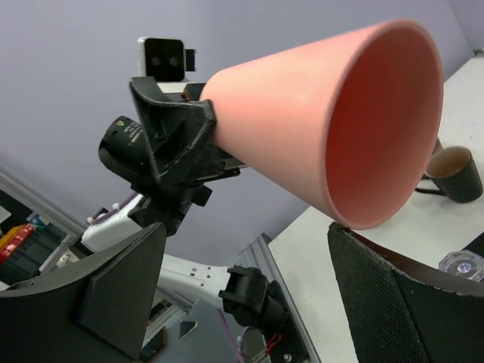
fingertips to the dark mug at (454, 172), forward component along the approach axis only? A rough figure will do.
0.22 meters

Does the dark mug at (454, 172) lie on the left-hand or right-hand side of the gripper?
right

